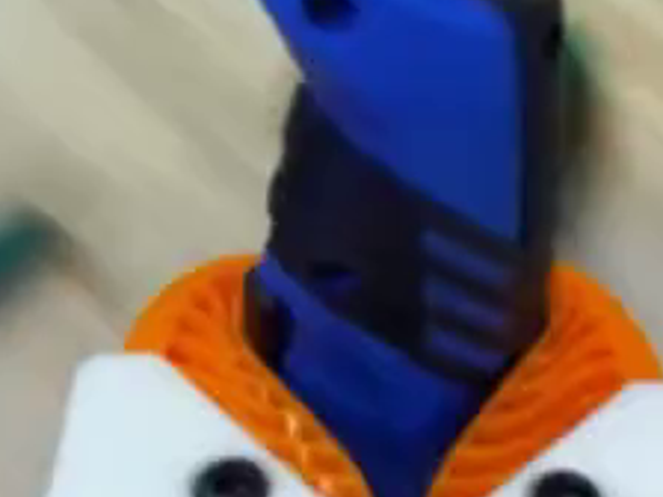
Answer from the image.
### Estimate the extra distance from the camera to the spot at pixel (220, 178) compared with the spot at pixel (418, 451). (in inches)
15.6

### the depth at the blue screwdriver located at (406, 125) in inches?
6.1

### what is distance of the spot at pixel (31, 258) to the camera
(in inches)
21.7

